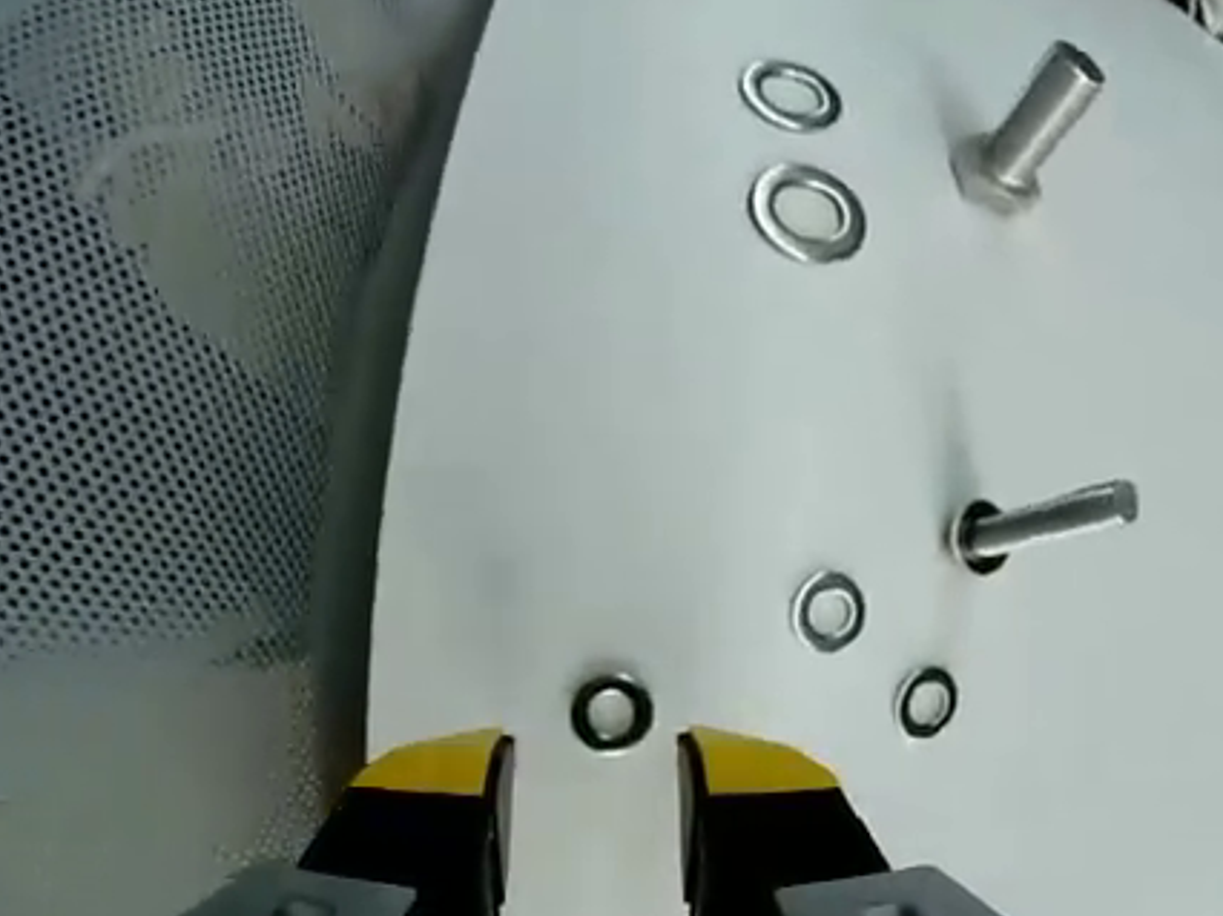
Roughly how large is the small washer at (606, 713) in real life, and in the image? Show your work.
True span: about 1.9 cm
Edge pixels: (572, 713), (653, 713)
Apparent span = 653 - 572 = 81 px
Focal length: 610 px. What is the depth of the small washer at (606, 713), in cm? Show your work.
Depth = focal length * true span / apparent span = 610 * 1.9 / 81 = 14.3 cm
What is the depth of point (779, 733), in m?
0.132
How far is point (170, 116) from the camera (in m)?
0.116
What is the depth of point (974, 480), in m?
0.141
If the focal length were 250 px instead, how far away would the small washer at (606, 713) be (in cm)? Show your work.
Depth = focal length * true span / apparent span = 250 * 1.9 / 81 = 5.9 cm
